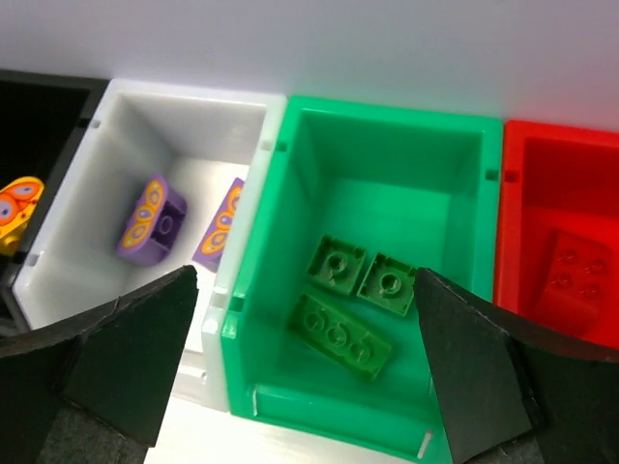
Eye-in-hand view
Compared with the fingertips, the green bin at [387, 126] sits off to the side by 4 centimeters right.
Only counting the approach direction, the green bin at [387, 126] is forward of the fingertip plane by 10 centimeters.
